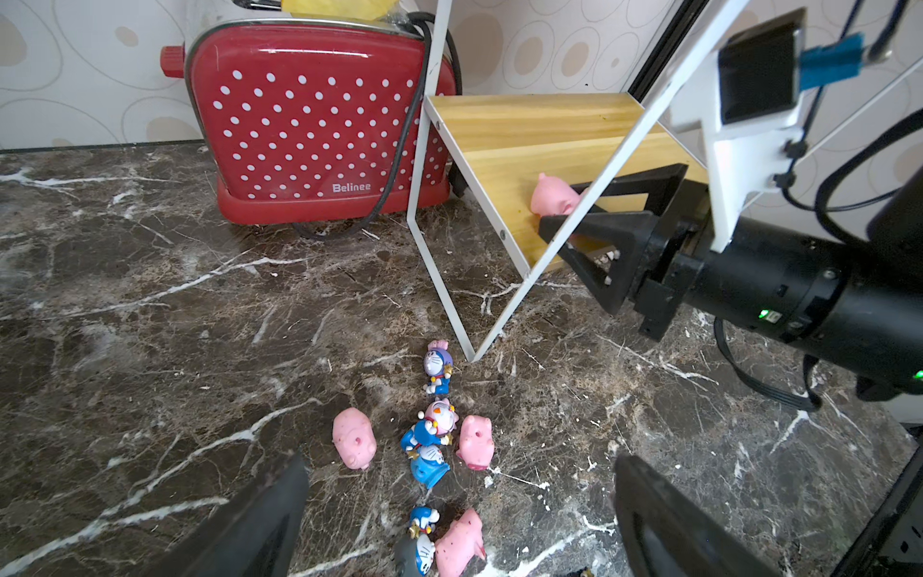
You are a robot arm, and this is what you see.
In an image editor, if I drag the gripper horizontally until it overlaps the red toaster, which direction, left or right, do I drag?
=> left
Suppose the red toaster and a cup placed at the exact middle of the image trade positions. Which way does the cup travel, left or right?
=> left
